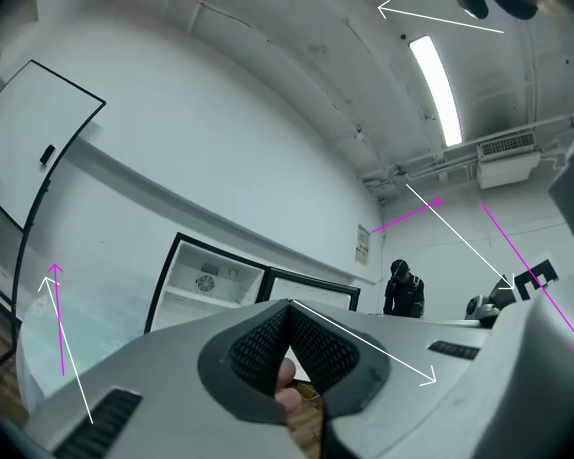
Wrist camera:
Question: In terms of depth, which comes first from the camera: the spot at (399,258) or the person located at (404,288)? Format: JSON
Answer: {"answer": "person located at (404,288)"}

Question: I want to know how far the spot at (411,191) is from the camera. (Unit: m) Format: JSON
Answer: {"answer_m": 2.49}

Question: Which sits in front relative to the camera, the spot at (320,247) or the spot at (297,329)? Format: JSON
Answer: {"answer": "spot at (297,329)"}

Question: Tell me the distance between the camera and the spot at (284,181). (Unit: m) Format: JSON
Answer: {"answer_m": 1.43}

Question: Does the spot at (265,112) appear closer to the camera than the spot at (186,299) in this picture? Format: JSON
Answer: {"answer": false}

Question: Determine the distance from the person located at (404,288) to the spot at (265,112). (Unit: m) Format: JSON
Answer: {"answer_m": 2.34}

